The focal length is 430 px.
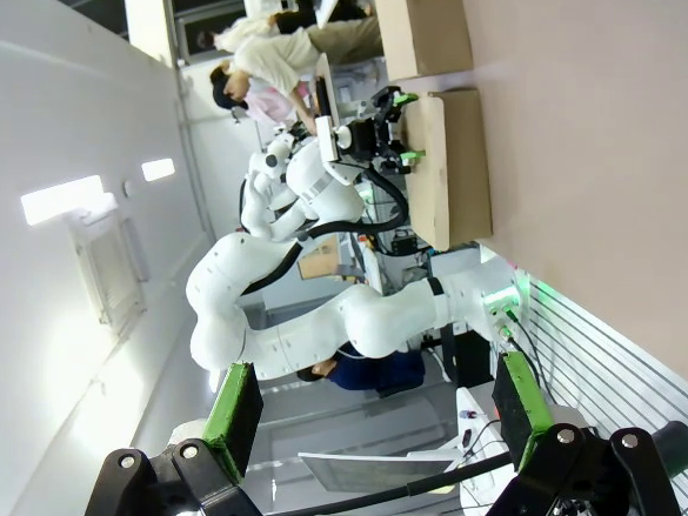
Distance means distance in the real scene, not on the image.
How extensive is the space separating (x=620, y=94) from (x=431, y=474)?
86.1 centimetres

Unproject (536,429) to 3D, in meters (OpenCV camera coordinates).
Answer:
(0.050, 0.045, 0.098)

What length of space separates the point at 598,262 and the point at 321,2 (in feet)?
6.238

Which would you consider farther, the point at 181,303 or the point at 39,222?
the point at 181,303

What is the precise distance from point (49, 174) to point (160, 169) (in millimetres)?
2175

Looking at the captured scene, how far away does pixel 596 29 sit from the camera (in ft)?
1.036

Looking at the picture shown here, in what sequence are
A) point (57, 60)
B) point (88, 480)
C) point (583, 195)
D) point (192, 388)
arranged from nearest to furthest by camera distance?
point (583, 195) < point (88, 480) < point (57, 60) < point (192, 388)

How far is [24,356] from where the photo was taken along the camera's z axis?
1.616m

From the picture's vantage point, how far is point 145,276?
3304mm

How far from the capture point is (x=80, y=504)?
1636mm

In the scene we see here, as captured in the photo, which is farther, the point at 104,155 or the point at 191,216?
the point at 191,216

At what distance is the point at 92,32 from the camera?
281.7 cm

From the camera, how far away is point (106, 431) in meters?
2.144

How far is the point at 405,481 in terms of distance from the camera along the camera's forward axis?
90.8 centimetres

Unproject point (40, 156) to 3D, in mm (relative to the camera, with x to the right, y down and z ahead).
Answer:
(-1809, -600, 2058)

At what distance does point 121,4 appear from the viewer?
4191mm

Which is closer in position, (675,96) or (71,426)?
(675,96)

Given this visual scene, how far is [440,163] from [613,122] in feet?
1.017

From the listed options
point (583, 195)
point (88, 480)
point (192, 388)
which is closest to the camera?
point (583, 195)

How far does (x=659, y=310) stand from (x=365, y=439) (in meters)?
3.988

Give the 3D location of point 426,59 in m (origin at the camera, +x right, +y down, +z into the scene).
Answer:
(0.119, -0.290, 0.574)

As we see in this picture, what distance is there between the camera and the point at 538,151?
48.9cm

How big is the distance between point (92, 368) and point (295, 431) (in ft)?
8.383
